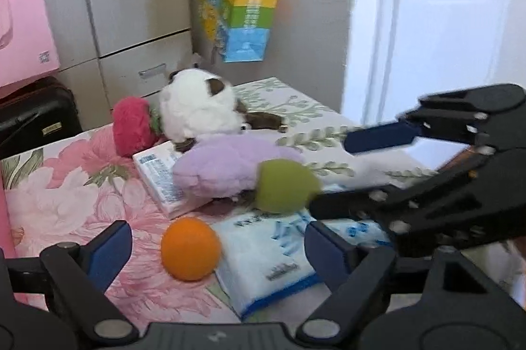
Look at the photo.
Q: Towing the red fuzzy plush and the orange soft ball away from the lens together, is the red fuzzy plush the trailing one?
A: no
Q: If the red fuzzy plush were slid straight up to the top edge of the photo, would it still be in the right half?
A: no
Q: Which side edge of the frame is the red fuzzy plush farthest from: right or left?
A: right
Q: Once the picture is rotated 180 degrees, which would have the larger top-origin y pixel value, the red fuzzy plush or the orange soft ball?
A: the red fuzzy plush
